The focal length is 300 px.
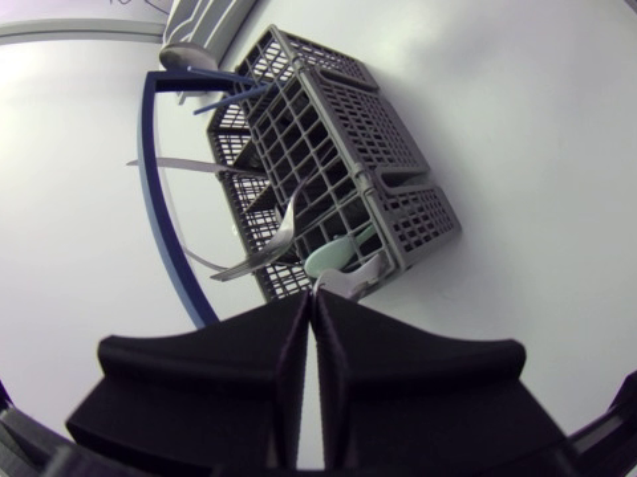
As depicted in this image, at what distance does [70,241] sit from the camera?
0.549m

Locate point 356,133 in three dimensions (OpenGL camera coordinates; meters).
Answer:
(0.024, 0.067, -0.183)

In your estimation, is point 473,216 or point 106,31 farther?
point 106,31

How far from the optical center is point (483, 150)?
8.55 inches

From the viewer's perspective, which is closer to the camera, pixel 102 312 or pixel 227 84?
pixel 227 84

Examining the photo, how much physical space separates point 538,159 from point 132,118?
3.499 feet

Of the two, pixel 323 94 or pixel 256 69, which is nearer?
pixel 323 94

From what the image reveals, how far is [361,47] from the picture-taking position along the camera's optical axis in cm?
27.6

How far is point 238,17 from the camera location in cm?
38.9

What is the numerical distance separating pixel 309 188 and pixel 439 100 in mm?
149

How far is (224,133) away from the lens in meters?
0.304

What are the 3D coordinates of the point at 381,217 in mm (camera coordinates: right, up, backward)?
(33, 11, -155)

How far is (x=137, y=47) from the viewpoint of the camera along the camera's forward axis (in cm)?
95.1

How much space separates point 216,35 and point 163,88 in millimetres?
285

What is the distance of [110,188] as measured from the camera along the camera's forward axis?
2.213ft

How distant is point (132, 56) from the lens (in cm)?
91.2

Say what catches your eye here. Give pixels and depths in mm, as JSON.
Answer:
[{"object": "basket", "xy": [410, 211], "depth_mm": 179}]

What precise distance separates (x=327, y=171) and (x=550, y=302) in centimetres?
21.4
